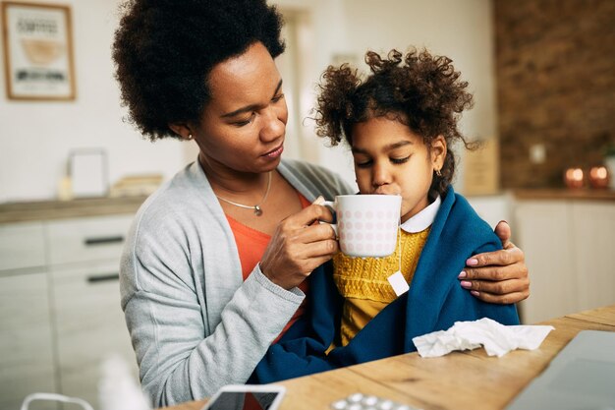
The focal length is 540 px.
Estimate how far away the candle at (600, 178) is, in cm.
354.1
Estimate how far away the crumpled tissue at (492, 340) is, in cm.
77.6
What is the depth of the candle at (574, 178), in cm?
380.9
